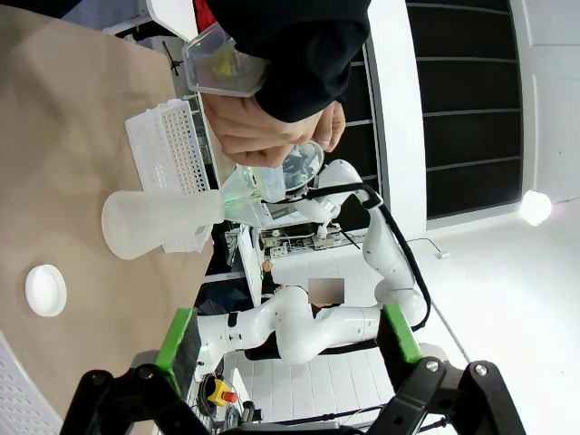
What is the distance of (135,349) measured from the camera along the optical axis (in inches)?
16.57

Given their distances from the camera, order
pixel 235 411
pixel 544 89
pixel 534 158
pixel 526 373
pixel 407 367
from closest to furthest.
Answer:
1. pixel 407 367
2. pixel 235 411
3. pixel 526 373
4. pixel 544 89
5. pixel 534 158

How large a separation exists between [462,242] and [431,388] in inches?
194.69

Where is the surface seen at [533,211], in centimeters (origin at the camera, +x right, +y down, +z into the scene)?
(321.9, -16.1, 346.9)

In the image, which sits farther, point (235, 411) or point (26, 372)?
point (235, 411)

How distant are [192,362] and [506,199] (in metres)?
5.89

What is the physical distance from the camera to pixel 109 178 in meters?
0.44

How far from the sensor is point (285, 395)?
109.27 inches

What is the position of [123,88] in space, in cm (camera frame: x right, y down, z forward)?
(-29.9, -24.5, 50.5)

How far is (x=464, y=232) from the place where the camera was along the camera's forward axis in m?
4.56

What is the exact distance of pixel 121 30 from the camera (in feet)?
2.96

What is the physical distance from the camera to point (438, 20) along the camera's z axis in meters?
3.56

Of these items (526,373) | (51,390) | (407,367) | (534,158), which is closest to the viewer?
(407,367)

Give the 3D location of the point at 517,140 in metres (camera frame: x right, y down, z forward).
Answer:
(3.652, -1.328, 4.235)

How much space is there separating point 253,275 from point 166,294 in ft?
5.42

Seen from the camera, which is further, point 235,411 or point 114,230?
point 235,411

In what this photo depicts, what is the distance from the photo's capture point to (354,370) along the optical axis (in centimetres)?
289.8

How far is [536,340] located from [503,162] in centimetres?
305.9

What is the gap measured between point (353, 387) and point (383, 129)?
131.99 inches

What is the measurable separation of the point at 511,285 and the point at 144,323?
407.4cm

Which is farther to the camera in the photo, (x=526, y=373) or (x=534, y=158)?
(x=534, y=158)

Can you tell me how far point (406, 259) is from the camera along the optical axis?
0.84 meters

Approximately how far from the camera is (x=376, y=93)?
4212 millimetres
